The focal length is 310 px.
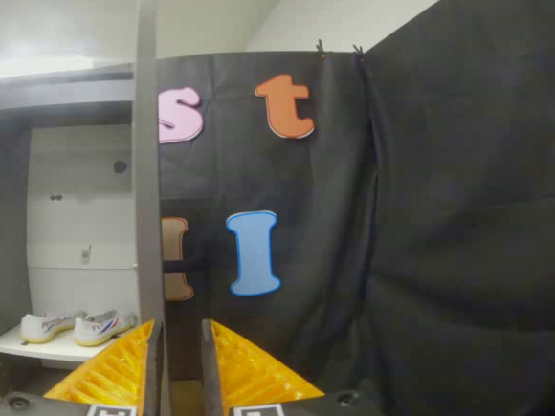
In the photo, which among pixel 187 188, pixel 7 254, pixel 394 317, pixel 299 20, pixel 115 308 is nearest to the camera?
pixel 7 254

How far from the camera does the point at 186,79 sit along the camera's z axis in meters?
1.033

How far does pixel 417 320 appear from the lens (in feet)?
2.523

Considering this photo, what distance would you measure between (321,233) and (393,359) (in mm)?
522

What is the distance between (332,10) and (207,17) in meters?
1.246

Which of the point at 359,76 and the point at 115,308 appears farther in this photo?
the point at 359,76

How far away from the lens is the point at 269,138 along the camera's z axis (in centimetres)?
102.7

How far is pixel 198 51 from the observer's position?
100.23 inches

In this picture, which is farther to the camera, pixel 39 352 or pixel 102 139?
pixel 102 139

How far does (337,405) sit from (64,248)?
0.802 metres

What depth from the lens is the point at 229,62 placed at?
1071 mm

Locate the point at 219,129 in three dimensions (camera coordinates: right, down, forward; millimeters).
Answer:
(-187, -304, 1017)

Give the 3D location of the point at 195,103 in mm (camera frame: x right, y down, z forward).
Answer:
(-269, -419, 1012)

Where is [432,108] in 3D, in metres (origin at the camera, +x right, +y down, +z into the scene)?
(0.466, -0.308, 0.784)

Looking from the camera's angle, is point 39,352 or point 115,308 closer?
point 39,352

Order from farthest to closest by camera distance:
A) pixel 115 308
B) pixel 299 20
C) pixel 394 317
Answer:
pixel 299 20
pixel 394 317
pixel 115 308

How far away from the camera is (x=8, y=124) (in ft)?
1.618

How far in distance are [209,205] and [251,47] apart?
6.819 feet

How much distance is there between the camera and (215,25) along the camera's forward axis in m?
2.150

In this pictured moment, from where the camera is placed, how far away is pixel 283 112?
1040 mm

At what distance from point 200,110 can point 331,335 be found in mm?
993

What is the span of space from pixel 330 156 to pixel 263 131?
24.3 cm

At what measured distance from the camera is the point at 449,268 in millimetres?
709
